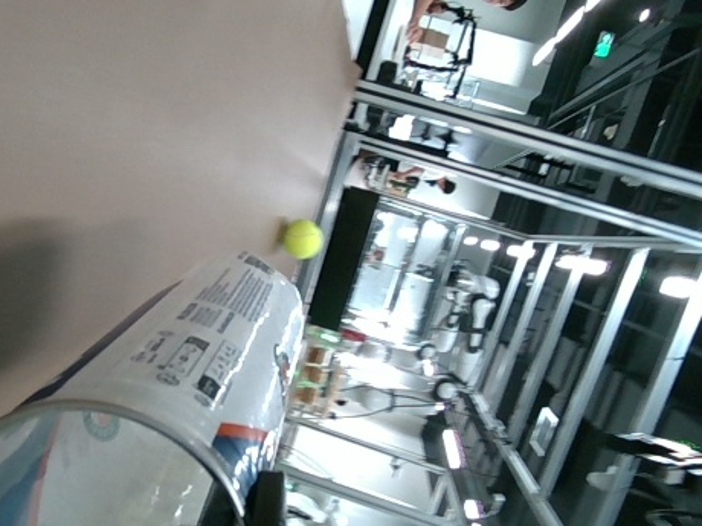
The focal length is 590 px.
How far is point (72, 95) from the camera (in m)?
0.271
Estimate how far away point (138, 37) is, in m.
0.313
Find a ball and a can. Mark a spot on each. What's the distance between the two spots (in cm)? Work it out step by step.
Ball: at (304, 237), depth ≈ 100.2 cm
Can: at (196, 403), depth ≈ 14.9 cm
Offset in the image plane ≈ 14.8 cm
Depth offset = 100.2 - 14.9 = 85.3 cm
Distance = √(offset in the image plane² + depth offset²) = √(14.8² + 85.3²) = 86.6 cm
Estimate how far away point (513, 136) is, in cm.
125.7
